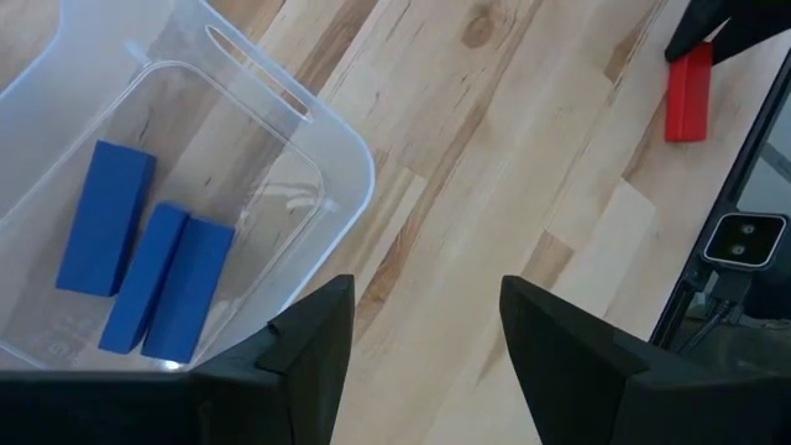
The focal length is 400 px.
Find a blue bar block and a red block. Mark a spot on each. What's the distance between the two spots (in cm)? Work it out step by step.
Blue bar block: pixel (207, 236), depth ≈ 21.1 cm
Red block: pixel (685, 124), depth ≈ 31.1 cm
Gap in the image plane ≈ 33.8 cm
Depth gap = 31.1 - 21.1 = 10.0 cm
Distance = √(gap in the image plane² + depth gap²) = √(33.8² + 10.0²) = 35.2 cm
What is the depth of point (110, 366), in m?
0.218
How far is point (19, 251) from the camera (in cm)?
20.5
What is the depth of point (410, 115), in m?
0.262
